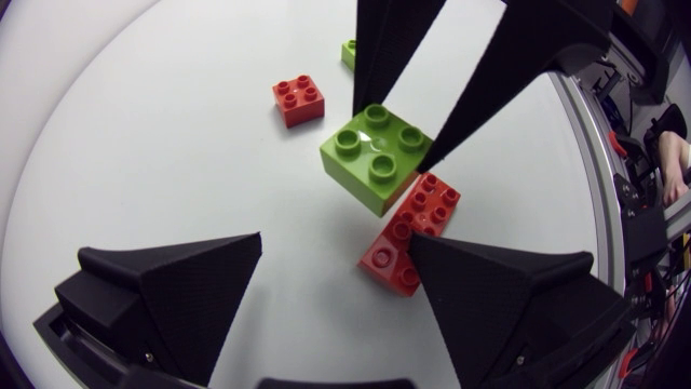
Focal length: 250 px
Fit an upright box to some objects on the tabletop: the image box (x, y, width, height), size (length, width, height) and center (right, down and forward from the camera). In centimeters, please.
red toy brick: [272, 75, 53, 53]; [3.2, 3.2, 2.3]; [-3.6, -6.9, 17.2] cm

